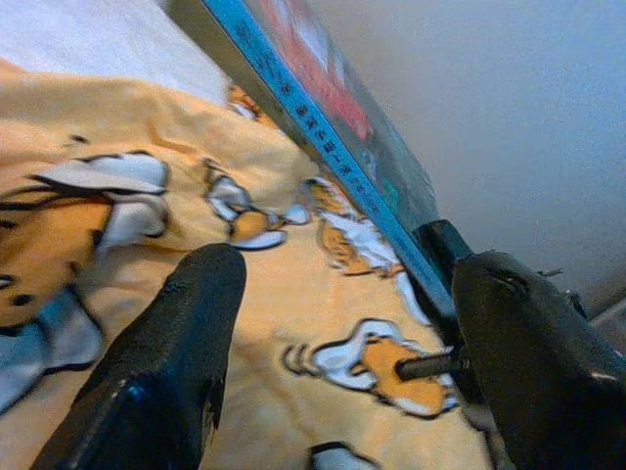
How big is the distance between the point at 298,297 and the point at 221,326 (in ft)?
1.21

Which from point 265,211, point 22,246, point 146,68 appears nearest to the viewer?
point 22,246

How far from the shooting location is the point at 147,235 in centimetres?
33.2

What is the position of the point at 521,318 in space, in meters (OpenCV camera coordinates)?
(0.037, 0.015, 0.072)

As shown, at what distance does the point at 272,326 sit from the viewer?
383mm

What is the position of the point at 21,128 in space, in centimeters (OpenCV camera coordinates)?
(-24.1, -8.8, 32.6)

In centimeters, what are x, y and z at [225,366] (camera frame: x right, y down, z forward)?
(-1.9, 2.7, 8.4)

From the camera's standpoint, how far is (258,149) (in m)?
0.50

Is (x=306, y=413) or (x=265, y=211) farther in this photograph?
(x=265, y=211)

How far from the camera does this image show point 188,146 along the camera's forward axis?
1.439ft

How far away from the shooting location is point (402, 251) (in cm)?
18.5

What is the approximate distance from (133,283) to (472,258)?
28.5 centimetres

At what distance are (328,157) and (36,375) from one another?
10.29 inches

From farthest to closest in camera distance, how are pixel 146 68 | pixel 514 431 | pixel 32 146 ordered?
pixel 146 68 → pixel 32 146 → pixel 514 431

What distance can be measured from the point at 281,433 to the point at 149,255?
0.593 ft

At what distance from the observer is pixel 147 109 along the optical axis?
1.376 feet

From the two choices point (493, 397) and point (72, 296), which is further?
point (72, 296)

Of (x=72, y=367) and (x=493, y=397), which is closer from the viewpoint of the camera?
(x=493, y=397)

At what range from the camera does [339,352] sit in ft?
1.38

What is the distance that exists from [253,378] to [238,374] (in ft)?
0.05

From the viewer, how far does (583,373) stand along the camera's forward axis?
59 millimetres

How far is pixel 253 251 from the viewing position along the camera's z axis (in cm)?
45.9

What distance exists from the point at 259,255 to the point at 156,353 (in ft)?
1.31
